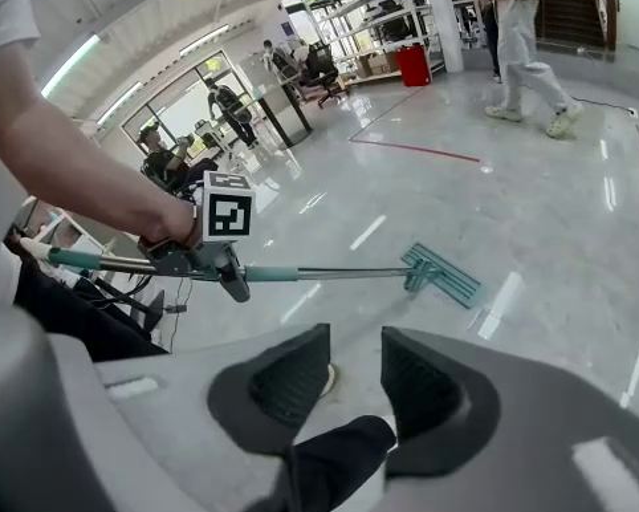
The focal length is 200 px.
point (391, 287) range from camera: 0.755 metres.
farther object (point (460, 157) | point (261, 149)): Point (261, 149).
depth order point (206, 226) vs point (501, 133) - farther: Point (501, 133).
